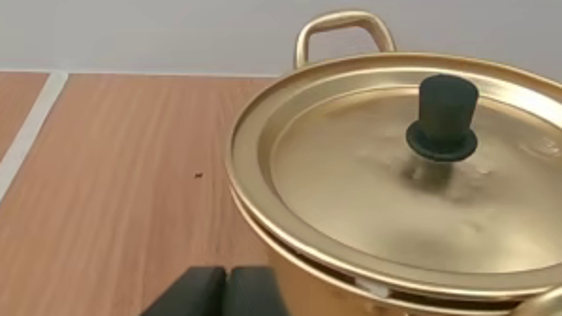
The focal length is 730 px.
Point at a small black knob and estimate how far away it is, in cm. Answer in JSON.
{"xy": [438, 136], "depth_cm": 27.9}
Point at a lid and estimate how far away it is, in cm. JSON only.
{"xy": [359, 164], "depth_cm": 28.1}
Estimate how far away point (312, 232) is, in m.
0.246
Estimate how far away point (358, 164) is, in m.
0.281
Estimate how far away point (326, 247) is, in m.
0.238
